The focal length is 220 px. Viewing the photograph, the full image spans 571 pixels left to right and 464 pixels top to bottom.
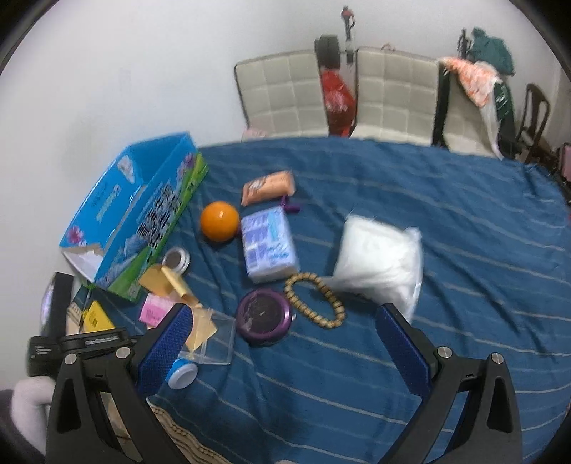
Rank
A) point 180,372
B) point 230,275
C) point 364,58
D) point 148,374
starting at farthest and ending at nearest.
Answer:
point 364,58 → point 230,275 → point 180,372 → point 148,374

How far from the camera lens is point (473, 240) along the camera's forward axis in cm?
24.3

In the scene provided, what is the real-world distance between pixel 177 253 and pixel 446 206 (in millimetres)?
464

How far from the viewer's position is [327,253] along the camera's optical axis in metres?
0.308

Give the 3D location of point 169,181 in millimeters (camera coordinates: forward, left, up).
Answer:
(361, 216, 108)

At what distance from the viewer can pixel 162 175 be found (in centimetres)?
34.2

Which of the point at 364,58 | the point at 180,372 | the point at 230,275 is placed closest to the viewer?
the point at 180,372

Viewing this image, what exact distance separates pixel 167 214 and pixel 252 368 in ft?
1.021

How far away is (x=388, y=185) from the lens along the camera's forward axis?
1.102 feet

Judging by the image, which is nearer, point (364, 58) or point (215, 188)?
point (215, 188)

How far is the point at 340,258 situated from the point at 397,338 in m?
0.193

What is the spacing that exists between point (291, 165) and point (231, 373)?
14.71 inches

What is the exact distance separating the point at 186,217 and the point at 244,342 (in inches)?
10.79

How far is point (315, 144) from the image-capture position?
43.7 cm

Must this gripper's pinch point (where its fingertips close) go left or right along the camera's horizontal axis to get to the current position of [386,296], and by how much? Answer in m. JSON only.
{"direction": "right", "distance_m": 0.122}

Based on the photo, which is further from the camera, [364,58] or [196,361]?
[364,58]

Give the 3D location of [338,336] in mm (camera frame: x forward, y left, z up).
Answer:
(246, -65, -120)

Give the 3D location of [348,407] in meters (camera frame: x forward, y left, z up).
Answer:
(0.193, -0.074, -0.196)

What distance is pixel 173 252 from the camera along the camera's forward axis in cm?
35.5

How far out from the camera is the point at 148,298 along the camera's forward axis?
315 mm

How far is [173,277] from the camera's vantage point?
11.12 inches

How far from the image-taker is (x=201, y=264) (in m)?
0.345

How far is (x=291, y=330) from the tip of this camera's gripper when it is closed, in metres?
0.156

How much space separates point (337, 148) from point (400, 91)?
2.207ft

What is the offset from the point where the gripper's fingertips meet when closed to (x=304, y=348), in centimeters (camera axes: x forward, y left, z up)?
(11.9, -2.3, -9.9)

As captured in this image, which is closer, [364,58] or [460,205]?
[460,205]

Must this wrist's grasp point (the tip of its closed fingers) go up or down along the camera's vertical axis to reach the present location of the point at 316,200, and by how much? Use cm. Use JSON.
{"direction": "up", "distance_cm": 10.1}
